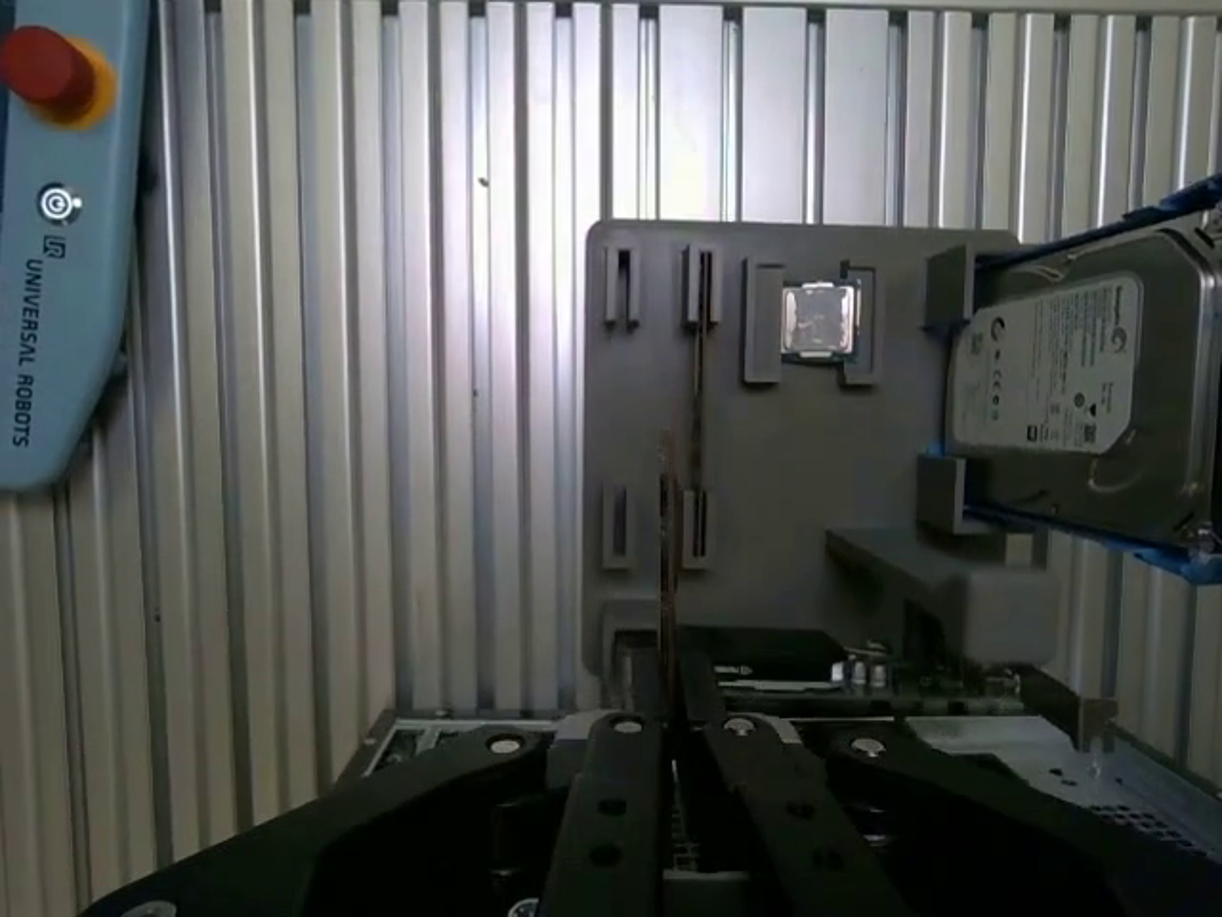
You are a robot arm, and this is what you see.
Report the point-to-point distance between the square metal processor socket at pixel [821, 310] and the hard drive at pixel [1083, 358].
11 centimeters
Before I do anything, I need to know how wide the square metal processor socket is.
3 centimeters
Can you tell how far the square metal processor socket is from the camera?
34 centimeters
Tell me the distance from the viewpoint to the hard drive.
26 centimeters
